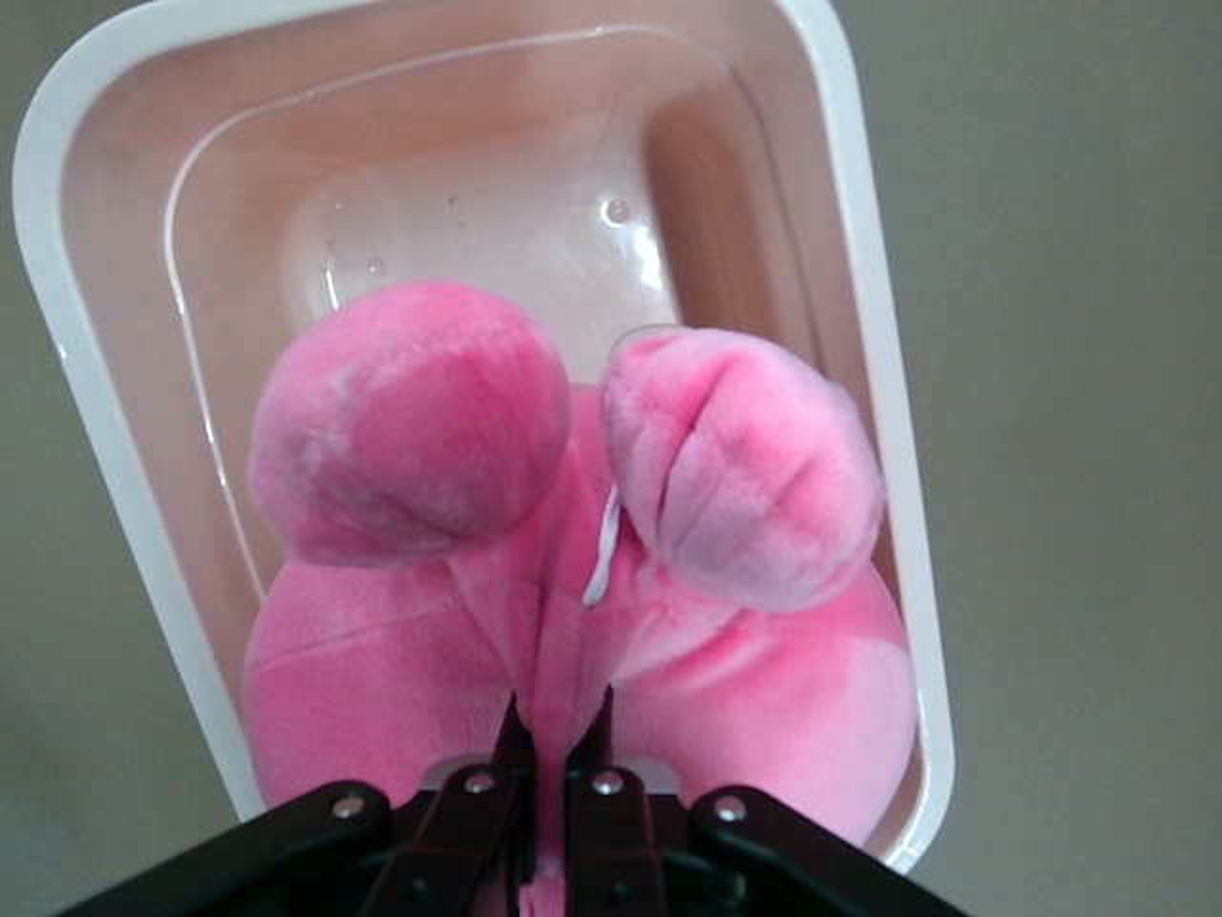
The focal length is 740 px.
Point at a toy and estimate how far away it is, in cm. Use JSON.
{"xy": [443, 486], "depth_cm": 14.5}
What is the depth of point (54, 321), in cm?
20.7
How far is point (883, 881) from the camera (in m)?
0.09
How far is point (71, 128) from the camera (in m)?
0.20
